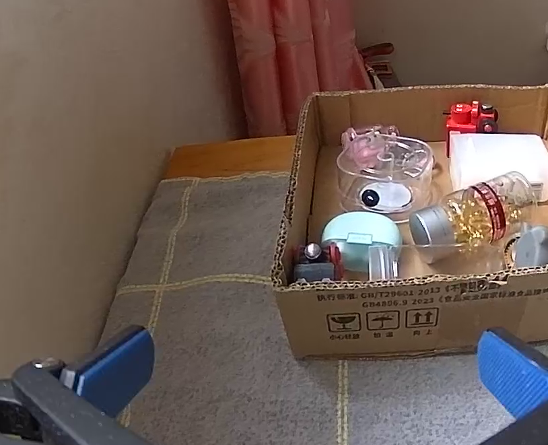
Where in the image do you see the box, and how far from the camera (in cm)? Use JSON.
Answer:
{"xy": [463, 312], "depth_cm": 28.6}

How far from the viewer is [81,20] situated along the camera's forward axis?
365mm

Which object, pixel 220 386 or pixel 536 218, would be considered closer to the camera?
pixel 220 386

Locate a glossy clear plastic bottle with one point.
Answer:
(484, 208)

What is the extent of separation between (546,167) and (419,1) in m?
1.116

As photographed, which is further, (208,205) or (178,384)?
(208,205)

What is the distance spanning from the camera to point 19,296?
0.288 m

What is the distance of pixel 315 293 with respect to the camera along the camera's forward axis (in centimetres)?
28.5

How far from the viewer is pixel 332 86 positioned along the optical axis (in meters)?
0.885

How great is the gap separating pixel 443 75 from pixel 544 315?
1.304 meters

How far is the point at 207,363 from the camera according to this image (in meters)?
0.341

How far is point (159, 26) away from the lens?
53.6cm

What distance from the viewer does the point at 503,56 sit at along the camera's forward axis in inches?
53.66

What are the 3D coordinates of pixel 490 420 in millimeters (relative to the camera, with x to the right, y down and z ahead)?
(133, 125, 276)

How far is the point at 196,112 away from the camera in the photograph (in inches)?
26.37

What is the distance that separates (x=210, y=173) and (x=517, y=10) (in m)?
1.214

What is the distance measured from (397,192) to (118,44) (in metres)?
0.287

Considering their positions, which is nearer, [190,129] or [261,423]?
[261,423]

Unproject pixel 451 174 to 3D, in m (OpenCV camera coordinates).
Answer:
(0.149, -0.041, 0.403)

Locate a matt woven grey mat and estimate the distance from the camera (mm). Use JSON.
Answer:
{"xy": [213, 244], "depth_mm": 427}
